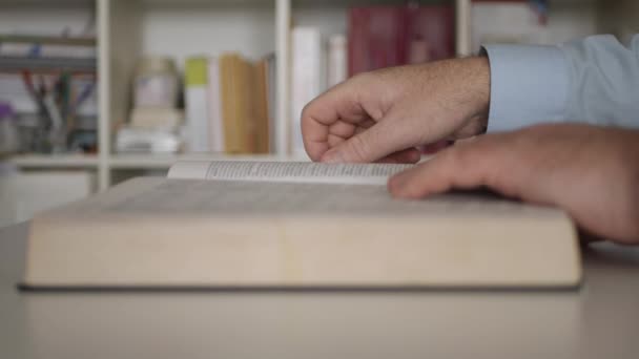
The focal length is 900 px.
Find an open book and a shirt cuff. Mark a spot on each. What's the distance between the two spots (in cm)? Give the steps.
Open book: at (296, 233), depth ~ 41.3 cm
Shirt cuff: at (527, 86), depth ~ 65.4 cm
Difference across the image ~ 18.6 cm
Depth difference = 65.4 - 41.3 = 24.1 cm
Straight-line distance = sqrt(difference across the image**2 + depth difference**2) = sqrt(18.6**2 + 24.1**2) = 30.4 cm
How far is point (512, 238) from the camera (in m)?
0.414
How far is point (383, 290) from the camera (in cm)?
41.6
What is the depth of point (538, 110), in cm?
67.1
